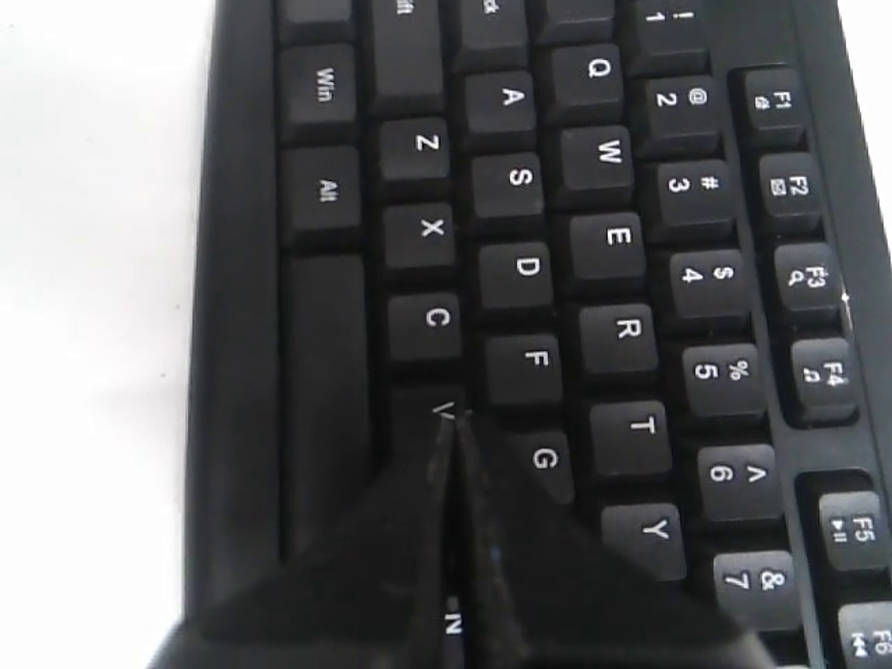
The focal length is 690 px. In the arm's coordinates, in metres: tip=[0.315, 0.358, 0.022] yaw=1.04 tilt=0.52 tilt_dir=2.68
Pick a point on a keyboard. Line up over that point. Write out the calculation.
Keyboard: pixel (583, 222)
Spot straight below the gripper: (453, 495)
Error right in the picture ≈ 0.025 m
Error up in the picture ≈ 0.054 m
Picture right, in the arm's axes = (cos(yaw), sin(yaw)) = (cos(1.04), sin(1.04)) = (0.506, 0.862)
Picture up, in the arm's axes = (-sin(yaw), cos(yaw)) = (-0.862, 0.506)
Move = error right × picture right + error up × picture up = 0.025 × (0.506, 0.862) + 0.054 × (-0.862, 0.506) = (-0.034, 0.049) m
Target = tip + move = (0.315, 0.358) + (-0.034, 0.049) = (0.281, 0.407) m
Distance to move = √((-0.034)² + 0.049²) = 0.060 m
Lined up before moving (within 0.02 m)? 0.060 ≥ 0.02, so no
